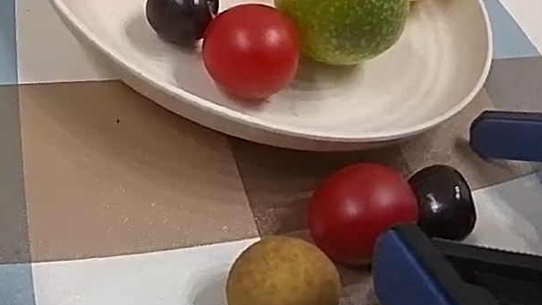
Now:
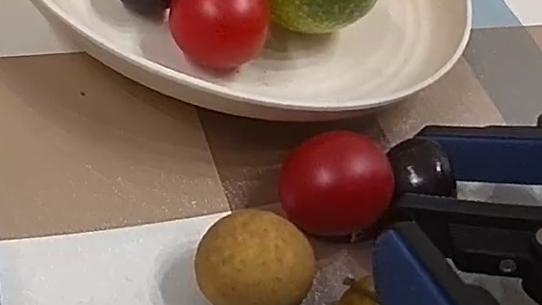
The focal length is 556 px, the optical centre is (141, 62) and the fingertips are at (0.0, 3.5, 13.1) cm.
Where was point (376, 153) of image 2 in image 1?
[400, 183]
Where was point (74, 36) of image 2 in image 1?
[110, 64]
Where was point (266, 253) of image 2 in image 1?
[296, 277]
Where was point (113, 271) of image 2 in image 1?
[146, 292]
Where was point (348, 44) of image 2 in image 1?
[374, 75]
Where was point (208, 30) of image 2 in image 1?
[240, 61]
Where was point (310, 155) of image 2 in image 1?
[338, 185]
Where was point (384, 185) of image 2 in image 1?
[409, 215]
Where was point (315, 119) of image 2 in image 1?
[342, 149]
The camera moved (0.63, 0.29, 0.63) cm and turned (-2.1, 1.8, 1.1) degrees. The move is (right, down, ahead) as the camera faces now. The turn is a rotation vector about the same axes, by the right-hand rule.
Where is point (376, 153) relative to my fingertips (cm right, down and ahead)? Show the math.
Match in image 1: (400, 183)
Lens distortion: too large to triangulate
Depth ≈ 16.6 cm
Right of the camera ≈ 7.6 cm
Down from the camera ≈ 2.9 cm
Offset = (right, down, depth) - fingertips = (7.6, 2.9, 16.6) - (0.0, 3.5, 13.1) = (7.6, -0.6, 3.5) cm
Between the fingers? no
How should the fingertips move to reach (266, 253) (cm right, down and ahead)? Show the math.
Match in image 1: (296, 277)
Lens distortion: too large to triangulate
Depth ≈ 14.0 cm
Right of the camera ≈ 3.4 cm
Down from the camera ≈ 5.1 cm
Offset = (right, down, depth) - fingertips = (3.4, 5.1, 14.0) - (0.0, 3.5, 13.1) = (3.4, 1.6, 0.9) cm
Between the fingers? maybe
